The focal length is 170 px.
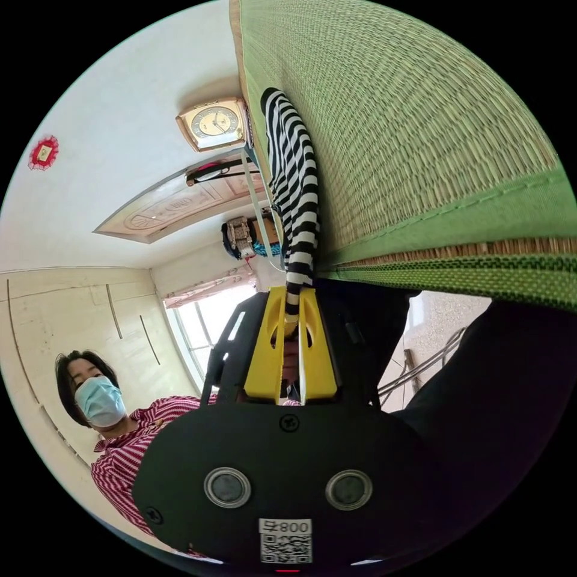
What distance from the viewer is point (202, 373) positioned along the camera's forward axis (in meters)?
3.099

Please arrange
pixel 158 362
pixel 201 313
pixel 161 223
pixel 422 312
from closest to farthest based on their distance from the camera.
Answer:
pixel 422 312 → pixel 161 223 → pixel 158 362 → pixel 201 313

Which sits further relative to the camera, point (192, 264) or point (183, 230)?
point (192, 264)

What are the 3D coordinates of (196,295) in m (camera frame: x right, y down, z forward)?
(-1.555, 0.012, 2.604)

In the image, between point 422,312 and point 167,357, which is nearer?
point 422,312

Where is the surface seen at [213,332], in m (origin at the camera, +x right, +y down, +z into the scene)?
(-1.420, 0.703, 2.952)

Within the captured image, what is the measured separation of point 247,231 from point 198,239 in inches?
35.16

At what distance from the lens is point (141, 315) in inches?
83.20

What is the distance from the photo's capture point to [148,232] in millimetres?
1482

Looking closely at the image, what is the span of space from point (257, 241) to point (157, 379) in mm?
2652

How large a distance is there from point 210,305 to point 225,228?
1.555 m

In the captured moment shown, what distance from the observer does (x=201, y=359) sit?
119.68 inches

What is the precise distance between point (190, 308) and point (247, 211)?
210.7 cm

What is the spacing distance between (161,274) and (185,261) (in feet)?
1.929

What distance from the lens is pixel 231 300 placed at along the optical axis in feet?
9.317

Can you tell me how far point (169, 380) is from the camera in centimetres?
229.1

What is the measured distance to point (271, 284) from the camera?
273.1cm

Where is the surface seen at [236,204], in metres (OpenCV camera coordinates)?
(-0.567, -0.980, 1.643)

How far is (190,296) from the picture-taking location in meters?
2.606

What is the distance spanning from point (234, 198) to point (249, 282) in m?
1.339

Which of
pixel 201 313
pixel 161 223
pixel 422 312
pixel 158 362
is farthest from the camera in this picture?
pixel 201 313

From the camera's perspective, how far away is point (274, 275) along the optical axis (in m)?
2.681

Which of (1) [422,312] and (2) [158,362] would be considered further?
(2) [158,362]
